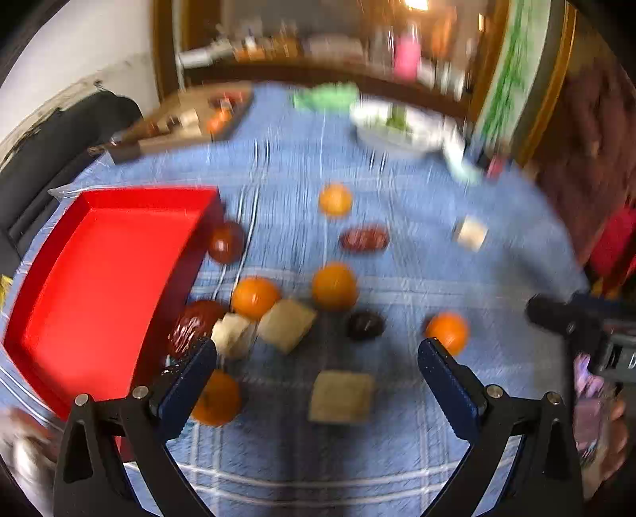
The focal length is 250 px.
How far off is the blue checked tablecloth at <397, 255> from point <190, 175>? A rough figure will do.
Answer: 27 cm
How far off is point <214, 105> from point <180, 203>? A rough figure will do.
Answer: 36 cm
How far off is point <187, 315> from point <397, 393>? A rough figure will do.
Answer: 15 cm
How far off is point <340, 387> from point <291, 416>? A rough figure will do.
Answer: 4 cm
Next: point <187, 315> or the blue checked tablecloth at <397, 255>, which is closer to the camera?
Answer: point <187, 315>
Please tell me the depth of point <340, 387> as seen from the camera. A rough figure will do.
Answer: 12 cm
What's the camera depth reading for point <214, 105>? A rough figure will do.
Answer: 41 cm
